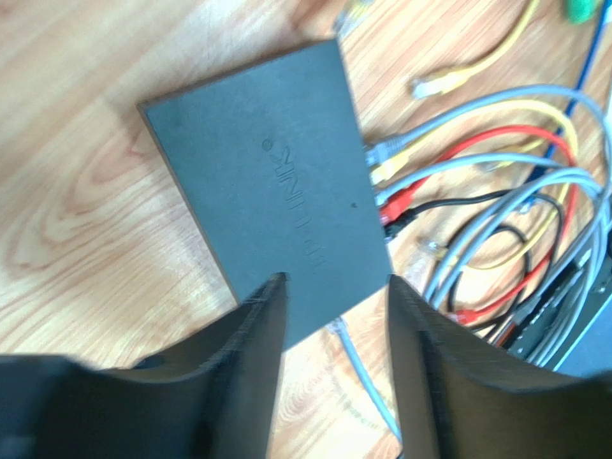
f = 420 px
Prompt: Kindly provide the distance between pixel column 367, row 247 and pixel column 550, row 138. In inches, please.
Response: 7.7 inches

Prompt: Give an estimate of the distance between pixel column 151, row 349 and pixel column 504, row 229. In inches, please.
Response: 11.7 inches

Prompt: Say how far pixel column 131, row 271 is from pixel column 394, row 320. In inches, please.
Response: 6.1 inches

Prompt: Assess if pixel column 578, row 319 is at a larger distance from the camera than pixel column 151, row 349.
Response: Yes

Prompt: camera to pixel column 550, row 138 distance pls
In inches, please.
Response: 12.8 inches

